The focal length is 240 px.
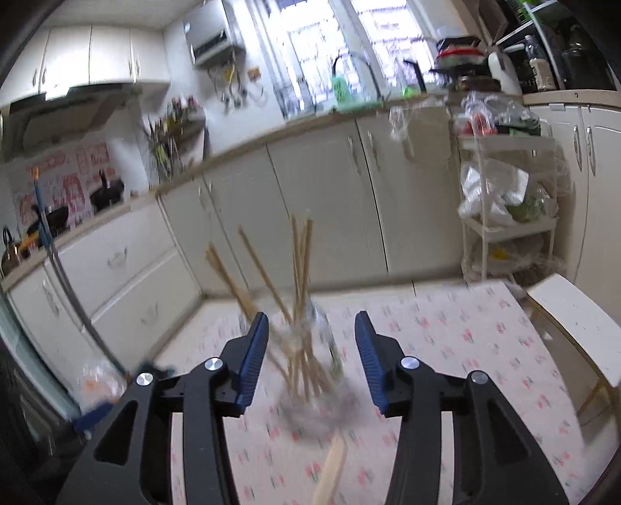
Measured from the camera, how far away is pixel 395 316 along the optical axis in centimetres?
30.7

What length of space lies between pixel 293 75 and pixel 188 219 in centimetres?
112.1

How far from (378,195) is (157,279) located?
1.17m

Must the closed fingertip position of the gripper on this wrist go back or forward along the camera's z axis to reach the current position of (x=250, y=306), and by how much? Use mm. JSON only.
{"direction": "forward", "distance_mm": 75}

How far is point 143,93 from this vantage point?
3.707 ft

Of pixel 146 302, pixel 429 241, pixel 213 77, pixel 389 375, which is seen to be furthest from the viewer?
pixel 213 77

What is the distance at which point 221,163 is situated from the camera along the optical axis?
966 millimetres

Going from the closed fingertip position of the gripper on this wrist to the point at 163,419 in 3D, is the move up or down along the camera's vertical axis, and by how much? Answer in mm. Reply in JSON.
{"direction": "down", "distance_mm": 19}

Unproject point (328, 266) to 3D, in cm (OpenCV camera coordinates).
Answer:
(7.4, 2.8, 110.2)

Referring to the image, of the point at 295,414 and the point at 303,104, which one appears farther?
the point at 303,104

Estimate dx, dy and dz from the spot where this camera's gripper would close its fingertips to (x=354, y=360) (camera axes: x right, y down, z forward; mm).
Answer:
(49, 83, 137)

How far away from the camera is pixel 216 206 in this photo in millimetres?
1081

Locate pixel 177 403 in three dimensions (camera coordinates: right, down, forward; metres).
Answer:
(-0.047, 0.050, 0.063)

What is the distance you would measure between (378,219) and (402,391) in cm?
91.2

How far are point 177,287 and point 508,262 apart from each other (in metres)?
1.60

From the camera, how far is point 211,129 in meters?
1.41

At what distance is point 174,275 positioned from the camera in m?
1.22

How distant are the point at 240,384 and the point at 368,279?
105.0cm

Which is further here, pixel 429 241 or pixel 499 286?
pixel 429 241

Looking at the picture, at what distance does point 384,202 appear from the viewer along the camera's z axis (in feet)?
2.89

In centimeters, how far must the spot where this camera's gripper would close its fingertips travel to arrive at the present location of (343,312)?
22.8

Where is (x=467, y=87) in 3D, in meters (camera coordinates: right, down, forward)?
(0.592, -0.658, 0.584)

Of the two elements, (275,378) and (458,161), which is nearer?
(275,378)

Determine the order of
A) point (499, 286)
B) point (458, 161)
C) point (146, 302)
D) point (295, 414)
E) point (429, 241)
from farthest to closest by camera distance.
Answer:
point (146, 302) > point (429, 241) > point (458, 161) > point (499, 286) > point (295, 414)

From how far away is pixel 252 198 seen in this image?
1018 millimetres

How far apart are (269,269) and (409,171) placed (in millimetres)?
794

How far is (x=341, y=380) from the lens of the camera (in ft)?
0.80
